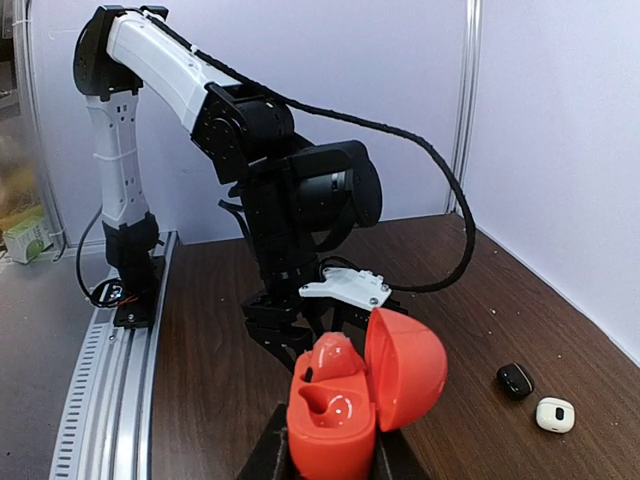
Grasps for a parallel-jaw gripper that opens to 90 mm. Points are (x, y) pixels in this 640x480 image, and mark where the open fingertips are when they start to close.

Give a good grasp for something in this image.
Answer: [[528, 408], [575, 423]]

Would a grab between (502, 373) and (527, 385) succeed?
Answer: No

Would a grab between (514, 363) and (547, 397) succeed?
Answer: No

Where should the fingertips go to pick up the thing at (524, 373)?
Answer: [[494, 368], [529, 402]]

